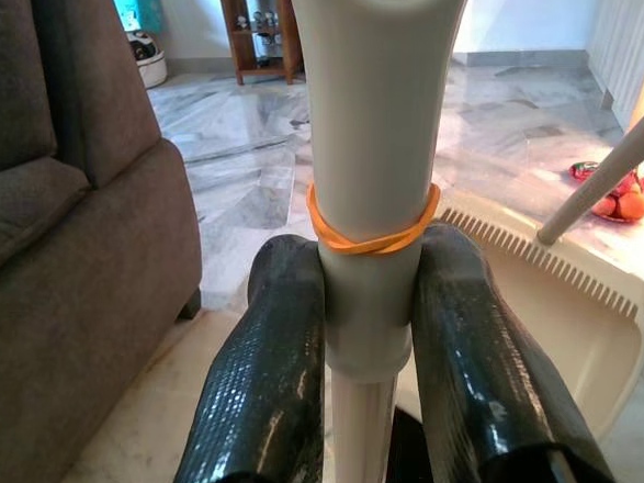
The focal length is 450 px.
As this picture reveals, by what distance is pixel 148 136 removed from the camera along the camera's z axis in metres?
0.858

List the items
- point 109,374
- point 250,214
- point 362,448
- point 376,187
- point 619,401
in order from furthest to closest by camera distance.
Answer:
point 250,214
point 109,374
point 619,401
point 362,448
point 376,187

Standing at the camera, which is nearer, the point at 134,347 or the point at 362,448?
the point at 362,448

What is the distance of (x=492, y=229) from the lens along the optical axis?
452 millimetres

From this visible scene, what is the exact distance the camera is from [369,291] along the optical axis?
0.085 metres

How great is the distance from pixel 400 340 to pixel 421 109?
54mm

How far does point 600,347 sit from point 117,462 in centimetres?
85.6

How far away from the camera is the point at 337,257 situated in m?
0.082

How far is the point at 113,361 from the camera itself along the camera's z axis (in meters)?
0.818

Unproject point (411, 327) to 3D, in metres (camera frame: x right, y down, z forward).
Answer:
(0.018, 0.017, 0.090)

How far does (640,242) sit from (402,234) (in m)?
1.367

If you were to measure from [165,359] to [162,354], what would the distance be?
19mm

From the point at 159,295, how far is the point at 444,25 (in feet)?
3.040

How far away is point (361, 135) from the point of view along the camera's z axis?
0.067m

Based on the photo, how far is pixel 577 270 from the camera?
1.408 ft

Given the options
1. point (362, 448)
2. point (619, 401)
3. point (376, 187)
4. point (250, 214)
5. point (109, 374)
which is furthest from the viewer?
point (250, 214)

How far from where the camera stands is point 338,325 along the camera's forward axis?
0.095 m

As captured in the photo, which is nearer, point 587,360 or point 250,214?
point 587,360

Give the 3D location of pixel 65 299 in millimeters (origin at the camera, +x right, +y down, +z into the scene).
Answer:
(-390, 87, 693)

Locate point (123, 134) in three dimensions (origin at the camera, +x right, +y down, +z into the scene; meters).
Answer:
(-0.356, -0.192, 0.810)

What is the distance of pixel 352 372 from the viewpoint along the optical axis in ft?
0.351

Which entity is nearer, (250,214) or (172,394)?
(172,394)
